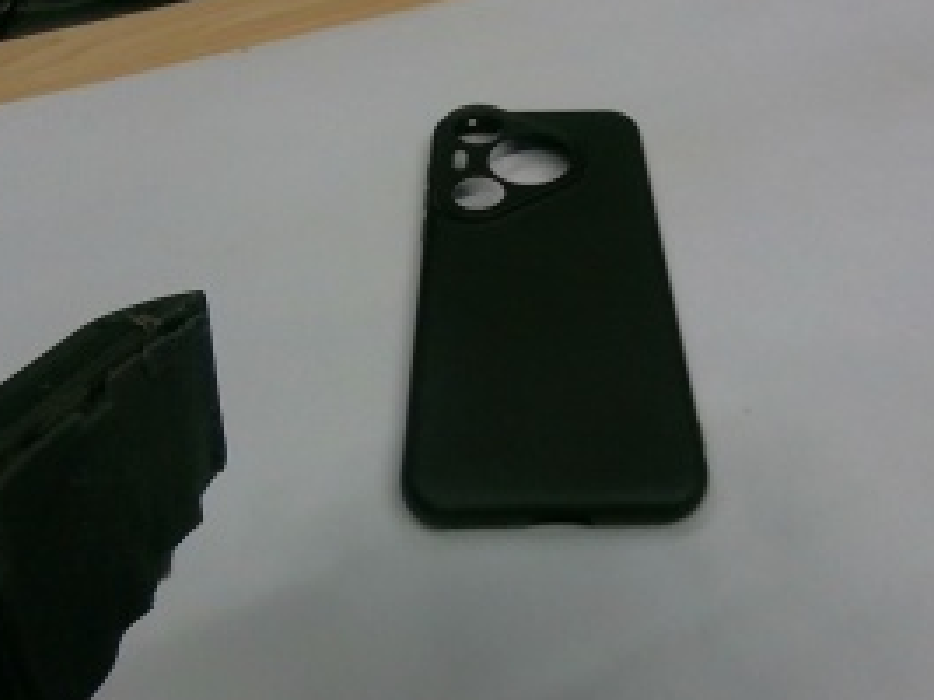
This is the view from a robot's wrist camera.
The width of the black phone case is 7.5 centimeters.
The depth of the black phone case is 19.8 centimeters.
